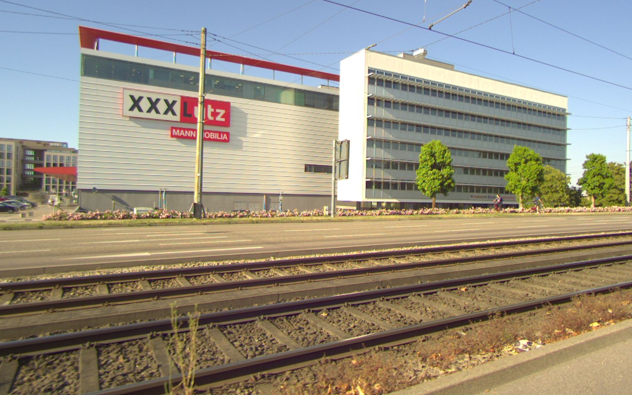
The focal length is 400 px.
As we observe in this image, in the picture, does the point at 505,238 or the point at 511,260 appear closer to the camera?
the point at 511,260

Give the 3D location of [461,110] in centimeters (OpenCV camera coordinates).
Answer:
(2843, -1650, 7854)

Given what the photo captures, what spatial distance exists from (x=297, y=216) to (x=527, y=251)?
16.5 metres

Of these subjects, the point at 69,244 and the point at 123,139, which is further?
the point at 123,139

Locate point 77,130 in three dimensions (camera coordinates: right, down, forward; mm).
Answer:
(-37187, -10065, 60327)

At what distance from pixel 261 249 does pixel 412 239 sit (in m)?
5.14

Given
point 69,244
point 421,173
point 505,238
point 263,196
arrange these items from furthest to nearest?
point 263,196, point 421,173, point 505,238, point 69,244

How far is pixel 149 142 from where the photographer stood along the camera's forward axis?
6565cm

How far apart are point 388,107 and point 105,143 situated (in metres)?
47.4

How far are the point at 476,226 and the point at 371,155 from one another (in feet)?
157

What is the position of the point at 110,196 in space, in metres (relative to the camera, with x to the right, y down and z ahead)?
(-33.28, -0.23, 63.06)

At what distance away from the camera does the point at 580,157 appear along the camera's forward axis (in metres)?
50.4

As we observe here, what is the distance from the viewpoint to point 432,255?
1039 cm

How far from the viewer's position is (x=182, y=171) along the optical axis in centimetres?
6841

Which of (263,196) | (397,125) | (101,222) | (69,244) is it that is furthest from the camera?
(263,196)

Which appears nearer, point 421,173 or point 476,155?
point 421,173

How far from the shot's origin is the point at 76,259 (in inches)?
339

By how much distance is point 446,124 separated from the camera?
75.5 metres

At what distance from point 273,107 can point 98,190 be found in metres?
34.1

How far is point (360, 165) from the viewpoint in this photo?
219ft

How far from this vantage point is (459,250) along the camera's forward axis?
36.6ft

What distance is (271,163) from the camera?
252 ft

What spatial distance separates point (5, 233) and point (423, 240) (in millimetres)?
14954
